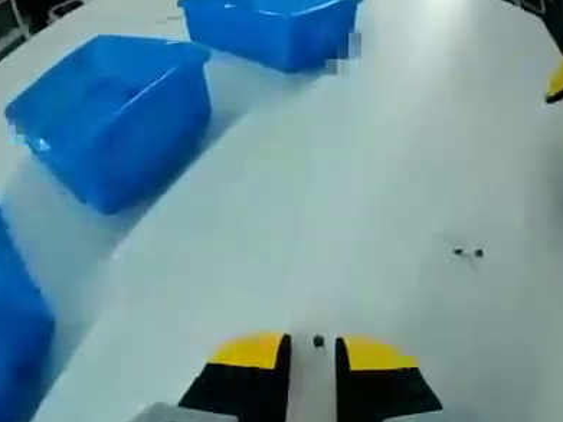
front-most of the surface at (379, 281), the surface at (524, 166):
the surface at (379, 281)
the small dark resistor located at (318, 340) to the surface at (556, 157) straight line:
25 cm
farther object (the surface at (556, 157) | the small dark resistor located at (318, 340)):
the surface at (556, 157)
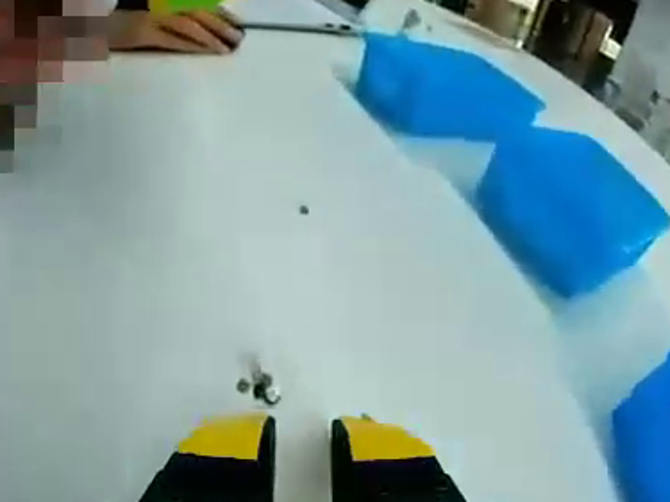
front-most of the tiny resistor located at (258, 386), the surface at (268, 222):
the tiny resistor located at (258, 386)
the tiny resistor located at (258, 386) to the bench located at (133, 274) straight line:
8 cm
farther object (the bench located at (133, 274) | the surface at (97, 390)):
the bench located at (133, 274)
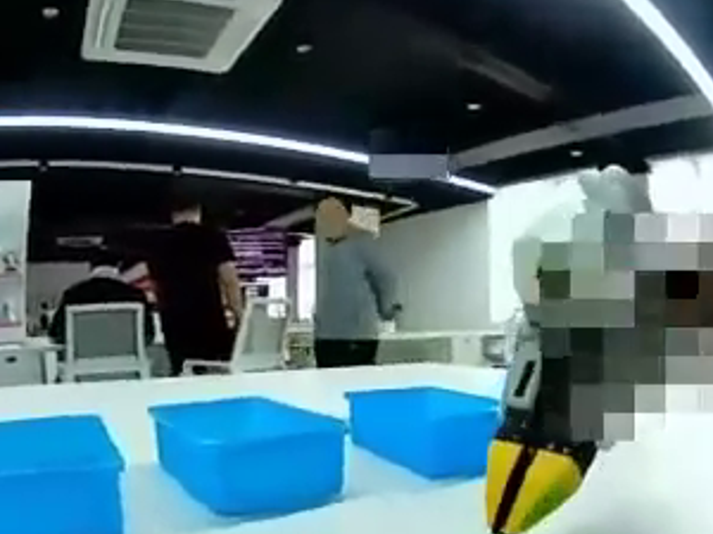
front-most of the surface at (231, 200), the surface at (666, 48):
the surface at (666, 48)
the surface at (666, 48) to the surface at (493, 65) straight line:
122 cm
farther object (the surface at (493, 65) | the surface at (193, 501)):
the surface at (493, 65)
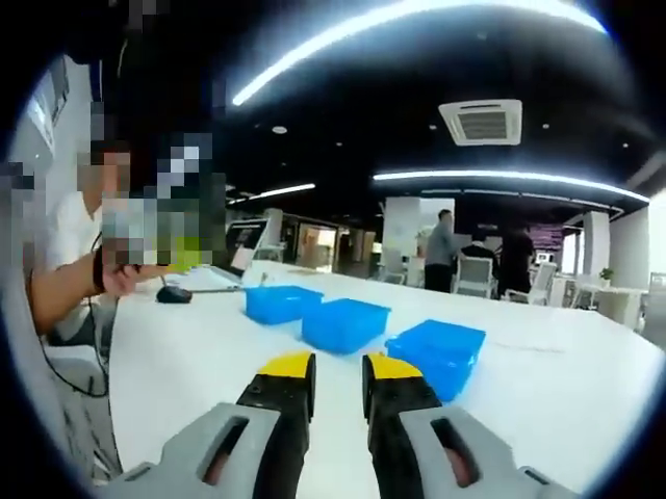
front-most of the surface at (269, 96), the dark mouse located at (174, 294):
the dark mouse located at (174, 294)
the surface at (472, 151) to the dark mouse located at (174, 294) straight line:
352 cm
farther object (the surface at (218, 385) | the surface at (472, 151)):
the surface at (472, 151)
